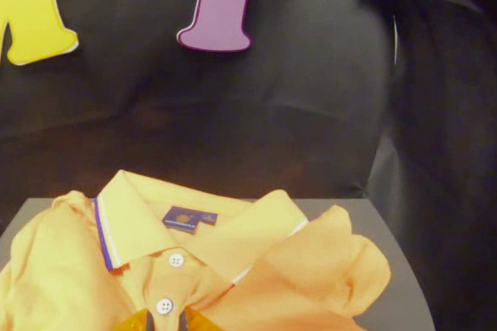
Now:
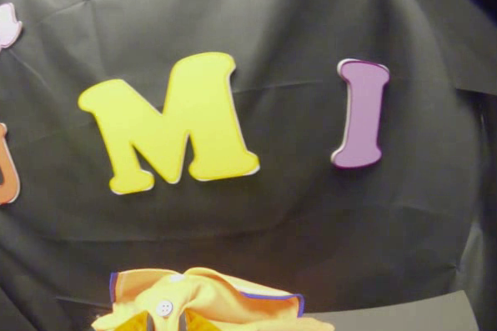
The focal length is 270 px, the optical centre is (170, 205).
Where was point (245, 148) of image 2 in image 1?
[63, 26]
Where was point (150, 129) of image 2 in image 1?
out of view
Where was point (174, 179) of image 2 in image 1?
out of view
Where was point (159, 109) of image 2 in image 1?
out of view
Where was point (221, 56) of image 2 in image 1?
out of view
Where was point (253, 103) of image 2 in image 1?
out of view
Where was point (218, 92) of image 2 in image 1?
out of view
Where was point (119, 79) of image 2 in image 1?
out of view
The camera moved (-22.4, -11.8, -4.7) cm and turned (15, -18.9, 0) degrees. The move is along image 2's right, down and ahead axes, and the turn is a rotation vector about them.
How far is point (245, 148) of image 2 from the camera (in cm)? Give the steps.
Same point in image 1: (63, 26)
Lens distortion: too large to triangulate
Depth by eye ~ 54.5 cm
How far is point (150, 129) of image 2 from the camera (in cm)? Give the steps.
Same point in image 1: out of view, so can't triangulate
Depth by eye ~ 57.1 cm
